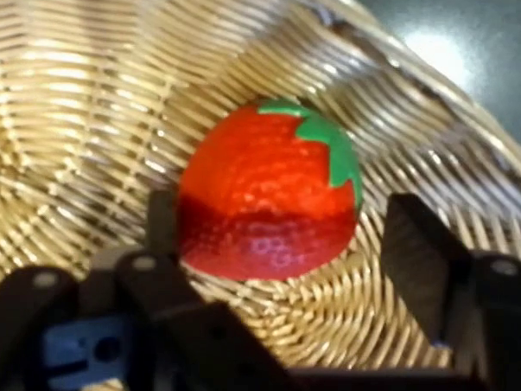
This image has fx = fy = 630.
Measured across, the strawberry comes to 46 mm.
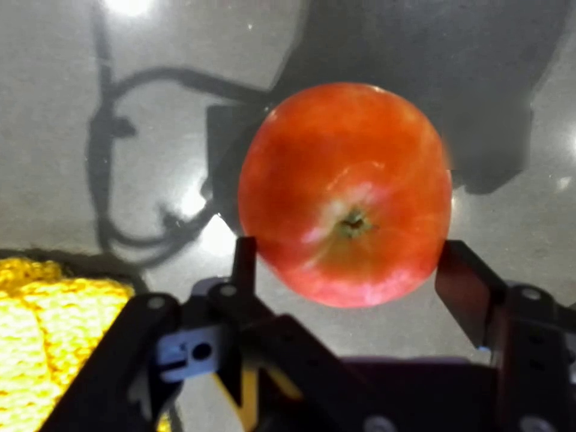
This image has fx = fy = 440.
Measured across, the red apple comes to 74 mm.
